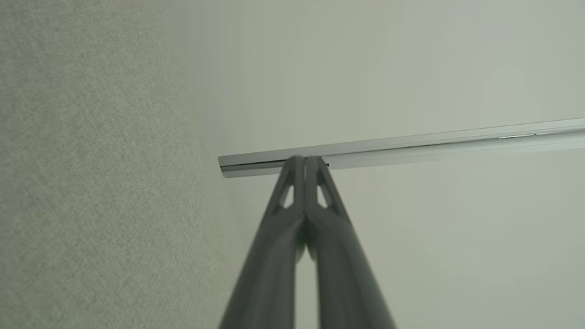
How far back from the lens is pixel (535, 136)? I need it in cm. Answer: Approx. 65.4 centimetres.
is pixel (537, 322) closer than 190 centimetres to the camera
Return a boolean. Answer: True
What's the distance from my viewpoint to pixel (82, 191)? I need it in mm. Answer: Approx. 206 millimetres.
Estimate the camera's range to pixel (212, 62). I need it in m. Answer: Approx. 0.686 metres.
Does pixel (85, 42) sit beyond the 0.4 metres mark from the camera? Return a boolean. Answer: False
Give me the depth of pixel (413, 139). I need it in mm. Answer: Approx. 723 millimetres.
